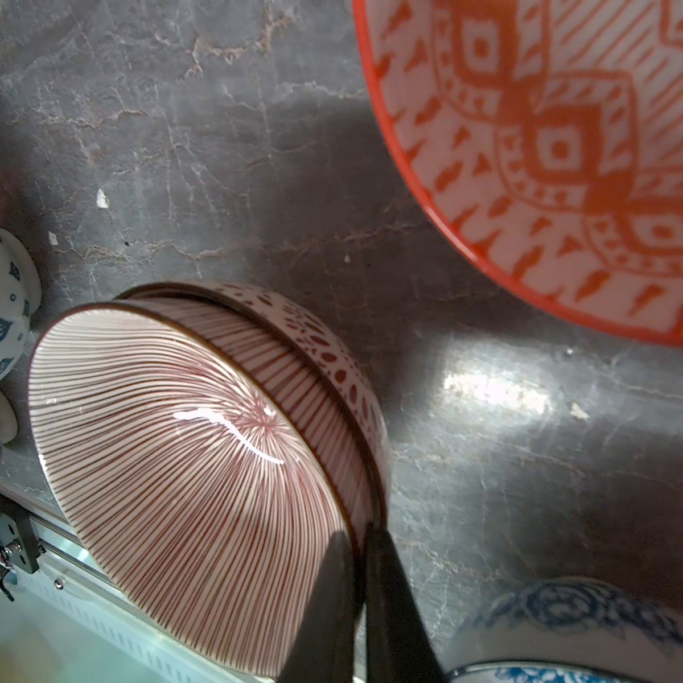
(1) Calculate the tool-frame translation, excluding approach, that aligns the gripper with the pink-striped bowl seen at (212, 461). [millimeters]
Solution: Move the gripper 58 millimeters to the left and 23 millimeters down.
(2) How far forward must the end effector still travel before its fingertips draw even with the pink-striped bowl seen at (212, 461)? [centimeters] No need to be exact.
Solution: 5 centimeters along the approach axis.
